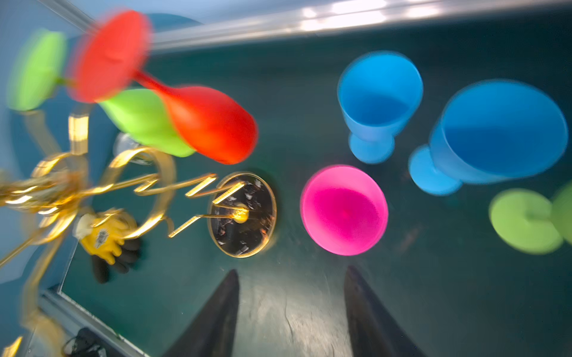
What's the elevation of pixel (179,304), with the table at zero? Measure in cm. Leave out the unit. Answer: 0.0
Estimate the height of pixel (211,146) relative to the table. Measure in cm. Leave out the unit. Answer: 19.4
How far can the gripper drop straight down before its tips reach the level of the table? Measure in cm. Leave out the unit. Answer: 28.2
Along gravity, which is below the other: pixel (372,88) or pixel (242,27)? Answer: pixel (242,27)
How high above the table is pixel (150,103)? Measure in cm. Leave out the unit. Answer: 22.0
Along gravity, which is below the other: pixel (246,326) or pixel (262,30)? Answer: pixel (246,326)
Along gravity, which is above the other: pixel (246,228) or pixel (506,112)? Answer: pixel (506,112)
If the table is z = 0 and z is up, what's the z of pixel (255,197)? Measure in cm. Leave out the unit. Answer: 1.7
